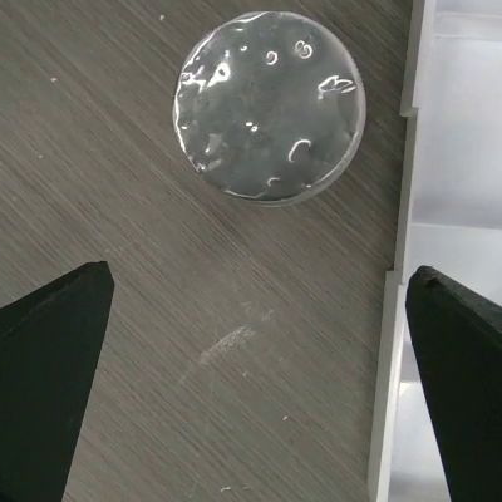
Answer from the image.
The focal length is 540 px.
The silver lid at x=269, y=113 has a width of 5.5 centimetres.
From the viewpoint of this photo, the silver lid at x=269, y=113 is 15.8 centimetres away.
